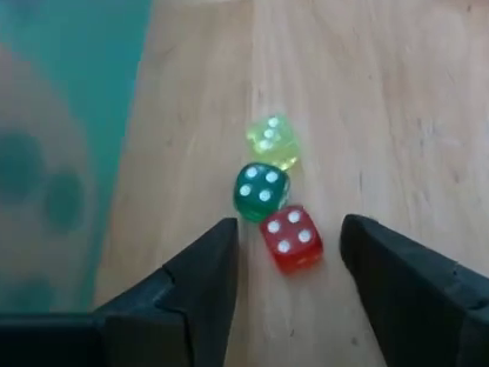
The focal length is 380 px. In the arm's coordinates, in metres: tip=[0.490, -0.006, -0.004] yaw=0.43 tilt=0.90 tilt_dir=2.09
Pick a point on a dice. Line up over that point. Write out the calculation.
Dice: at (288, 228)
Where the gripper would land: (294, 230)
Gap right in the image ≈ -0.001 m
Gap up in the image ≈ -0.003 m
Image right, in the arm's axes = (cos(yaw), sin(yaw)) = (cos(0.43), sin(0.43)) = (0.909, 0.417)
Image up, in the arm's axes = (-sin(yaw), cos(yaw)) = (-0.417, 0.909)
Move = gap right × image right + gap up × image up = -0.001 × (0.909, 0.417) + (-0.003) × (-0.417, 0.909) = (0.000, -0.003) m
New position = tip + move = (0.490, -0.006) + (0.000, -0.003) = (0.490, -0.009) m
Distance to move = √(0.000² + (-0.003)²) = 0.003 m
Already lined up (within 0.02 m)? 0.003 < 0.02, so yes
